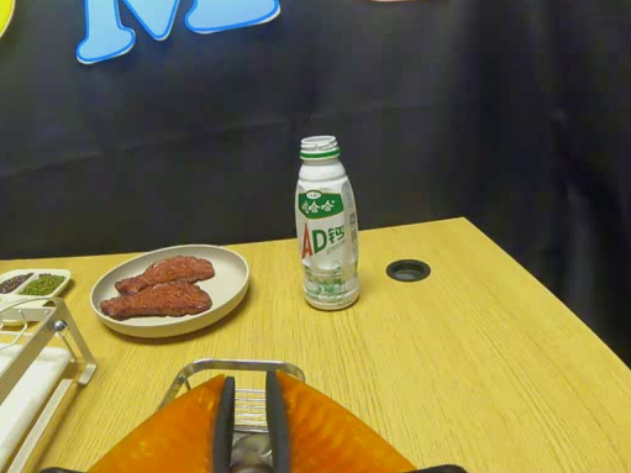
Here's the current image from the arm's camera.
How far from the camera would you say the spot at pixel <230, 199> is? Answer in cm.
63.2
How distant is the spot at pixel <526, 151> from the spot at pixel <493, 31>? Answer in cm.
24.6
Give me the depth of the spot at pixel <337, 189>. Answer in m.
0.380
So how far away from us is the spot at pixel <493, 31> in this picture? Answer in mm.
558
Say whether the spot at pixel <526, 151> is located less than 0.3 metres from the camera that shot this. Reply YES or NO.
NO.
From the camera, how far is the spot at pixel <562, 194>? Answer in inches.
26.8
